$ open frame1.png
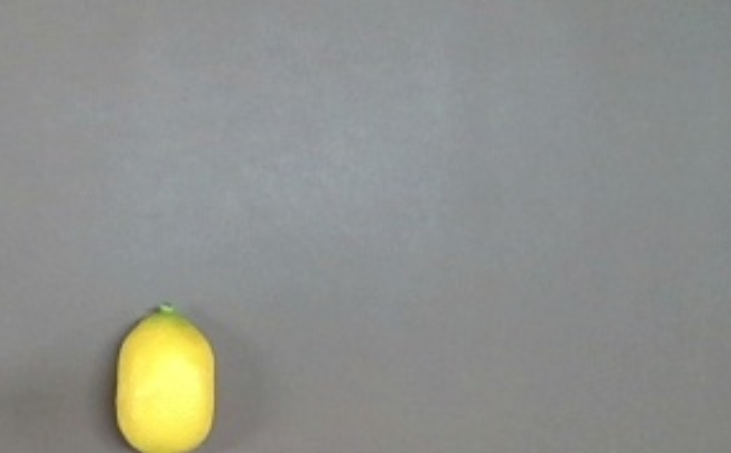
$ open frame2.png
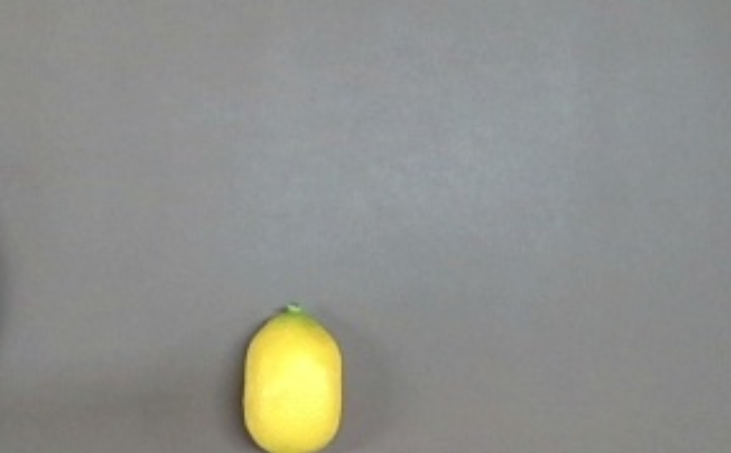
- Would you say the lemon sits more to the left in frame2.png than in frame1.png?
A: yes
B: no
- B
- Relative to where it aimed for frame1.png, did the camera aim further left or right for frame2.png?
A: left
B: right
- A
